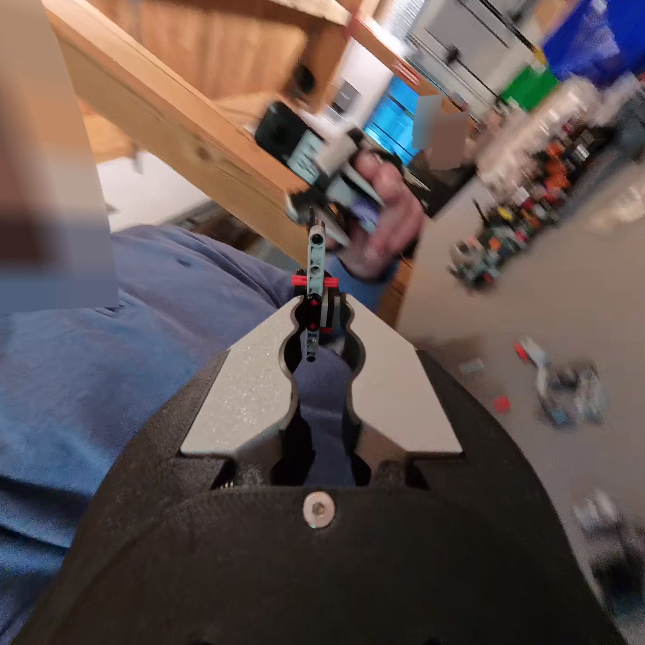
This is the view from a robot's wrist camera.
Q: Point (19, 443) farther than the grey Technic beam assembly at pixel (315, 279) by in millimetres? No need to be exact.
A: 75
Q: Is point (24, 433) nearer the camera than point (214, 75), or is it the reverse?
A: point (24, 433)
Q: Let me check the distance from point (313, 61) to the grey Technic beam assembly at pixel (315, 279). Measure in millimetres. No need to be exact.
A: 5850
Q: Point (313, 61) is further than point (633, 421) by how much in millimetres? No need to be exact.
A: 4154
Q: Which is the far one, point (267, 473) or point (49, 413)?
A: point (49, 413)
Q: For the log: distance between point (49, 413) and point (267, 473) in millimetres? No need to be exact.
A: 254
